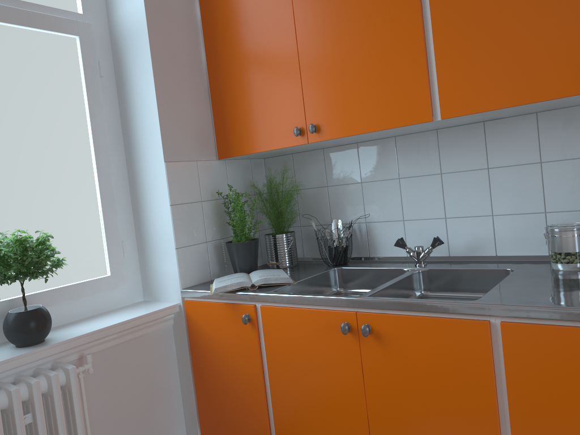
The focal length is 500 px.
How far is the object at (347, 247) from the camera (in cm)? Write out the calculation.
Opposite edges: (349, 229), (347, 263)
Real size ≈ 15.4 cm
Apparent size = √((349 − 347)² + (263 − 229)²) = 34 px
Depth = focal length × real size ÷ apparent size = 500 × 15.4 ÷ 34 = 226.5 cm
